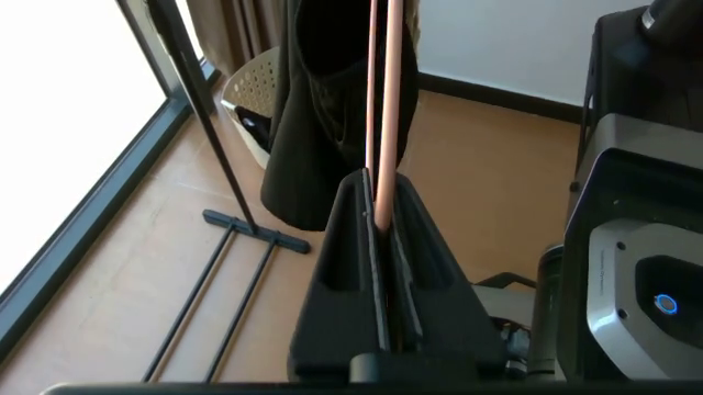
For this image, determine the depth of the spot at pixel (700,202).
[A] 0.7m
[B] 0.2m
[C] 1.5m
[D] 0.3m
D
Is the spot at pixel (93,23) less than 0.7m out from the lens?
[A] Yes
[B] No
B
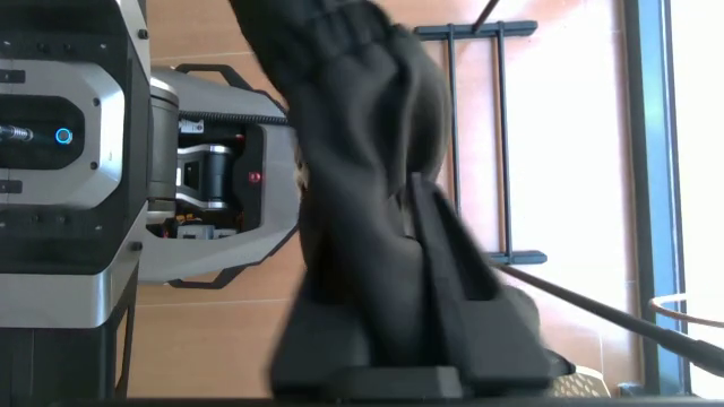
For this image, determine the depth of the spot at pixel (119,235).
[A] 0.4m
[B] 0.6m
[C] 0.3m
A
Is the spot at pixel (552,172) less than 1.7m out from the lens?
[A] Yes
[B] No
A
